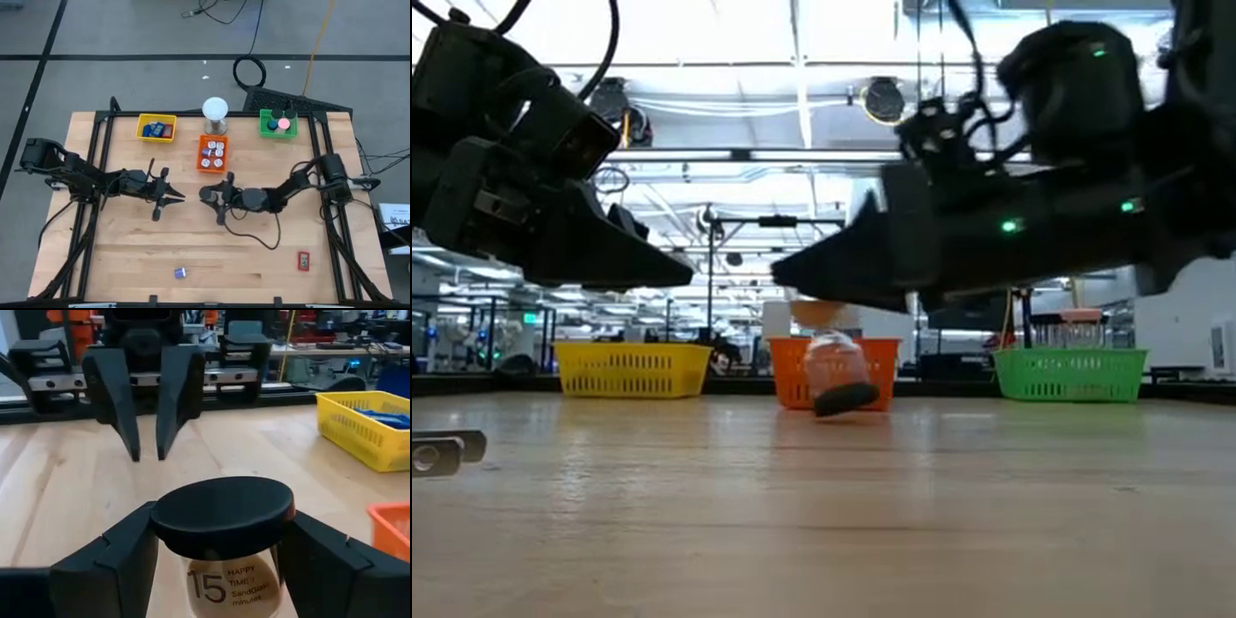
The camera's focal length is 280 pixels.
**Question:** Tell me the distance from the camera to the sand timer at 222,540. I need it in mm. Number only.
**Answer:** 76

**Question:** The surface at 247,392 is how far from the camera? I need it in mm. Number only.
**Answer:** 233

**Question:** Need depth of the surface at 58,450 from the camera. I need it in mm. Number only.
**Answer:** 345

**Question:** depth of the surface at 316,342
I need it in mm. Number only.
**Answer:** 2353

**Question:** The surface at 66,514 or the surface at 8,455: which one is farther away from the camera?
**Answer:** surface at 8,455

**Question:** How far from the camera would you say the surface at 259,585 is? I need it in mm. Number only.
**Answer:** 83

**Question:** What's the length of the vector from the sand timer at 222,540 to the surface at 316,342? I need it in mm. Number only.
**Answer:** 2659

